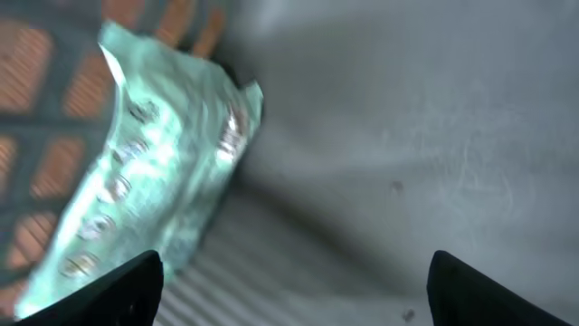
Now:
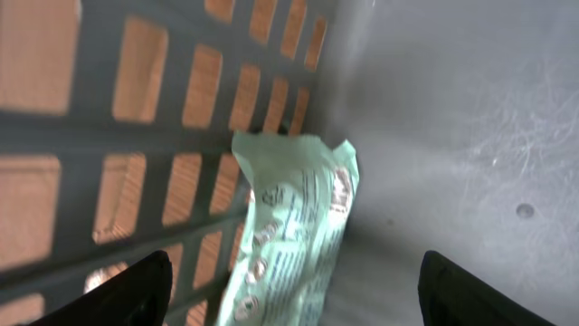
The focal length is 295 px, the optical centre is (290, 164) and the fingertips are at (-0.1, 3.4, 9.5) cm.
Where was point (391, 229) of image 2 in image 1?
[280, 184]
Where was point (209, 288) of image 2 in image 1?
[57, 199]
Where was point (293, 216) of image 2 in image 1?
[168, 141]
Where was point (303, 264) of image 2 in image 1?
[176, 197]
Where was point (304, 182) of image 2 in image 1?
[188, 107]
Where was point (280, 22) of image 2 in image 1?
out of view
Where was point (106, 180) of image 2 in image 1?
out of view
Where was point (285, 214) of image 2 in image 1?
[158, 135]
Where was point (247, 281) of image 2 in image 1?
[100, 198]
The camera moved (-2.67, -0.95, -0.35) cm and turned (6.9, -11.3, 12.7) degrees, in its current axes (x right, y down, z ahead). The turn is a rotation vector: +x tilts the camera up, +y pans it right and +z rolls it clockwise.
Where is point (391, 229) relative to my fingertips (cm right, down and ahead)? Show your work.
In image 1: (280, 184)
Lens distortion: small
With the camera's turn undone = (280, 184) rotated by (-6.9, 11.3, -12.7) degrees = (347, 216)
Parallax in x = 347 - 391 = -44 px
Pixels from centre = 347 - 290 = 57 px
Depth = (focal length * move right - pixels from centre * move ahead) / parallax = (295 * (-2.67) - 57 * (-0.35)) / (-44) = (-787.65 - (-19.95)) / (-44) = -767.7 / (-44) = 17.4 cm
Right of the camera = (x - centre x) * depth / focal length = (391 - 290) * 17.4 / 295 = 6.0 cm
Down from the camera = (y - centre y) * depth / focal length = (229 - 164) * 17.4 / 295 = 3.8 cm
From the fingertips = (right, down, depth) - fingertips = (6.0, 3.8, 17.4) - (-0.1, 3.4, 9.5) = (6.1, 0.4, 7.9) cm
Between the fingers? no
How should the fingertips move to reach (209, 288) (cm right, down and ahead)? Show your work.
In image 1: (57, 199)
Lens distortion: small
With the camera's turn undone = (57, 199) rotated by (-6.9, 11.3, -12.7) degrees = (149, 269)
Parallax in x = 149 - 209 = -60 px
Pixels from centre = 149 - 290 = -141 px
Depth = (focal length * move right - pixels from centre * move ahead) / parallax = (295 * (-2.67) - (-141) * (-0.35)) / (-60) = (-787.65 - 49.35) / (-60) = -837 / (-60) = 13.9 cm
Right of the camera = (x - centre x) * depth / focal length = (209 - 290) * 13.9 / 295 = -3.8 cm
Down from the camera = (y - centre y) * depth / focal length = (288 - 164) * 13.9 / 295 = 5.8 cm
From the fingertips = (right, down, depth) - fingertips = (-3.8, 5.8, 13.9) - (-0.1, 3.4, 9.5) = (-3.7, 2.4, 4.4) cm
Between the fingers? no
